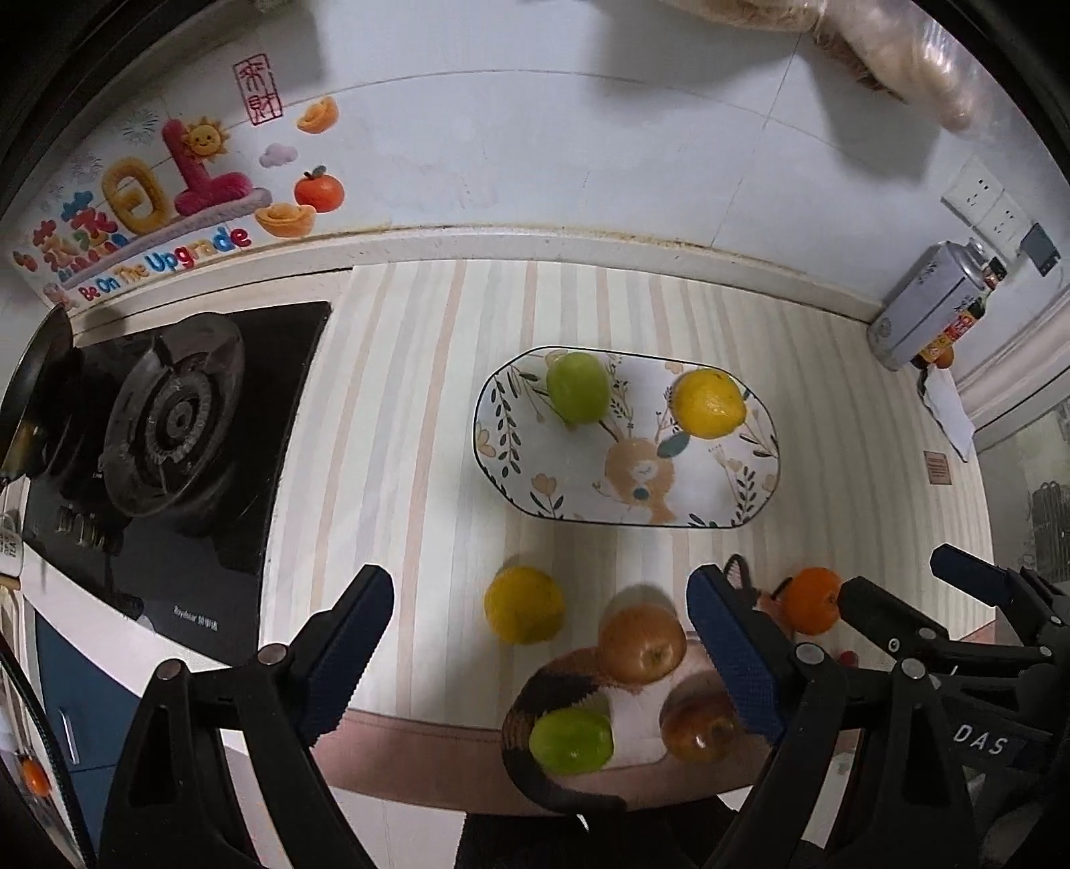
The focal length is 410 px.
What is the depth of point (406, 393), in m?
0.374
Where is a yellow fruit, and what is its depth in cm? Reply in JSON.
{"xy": [521, 601], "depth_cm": 26.5}
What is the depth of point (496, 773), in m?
0.259
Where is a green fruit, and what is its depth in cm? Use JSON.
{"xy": [570, 740], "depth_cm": 23.0}
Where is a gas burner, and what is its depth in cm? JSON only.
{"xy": [202, 357], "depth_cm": 34.7}
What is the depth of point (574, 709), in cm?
25.7
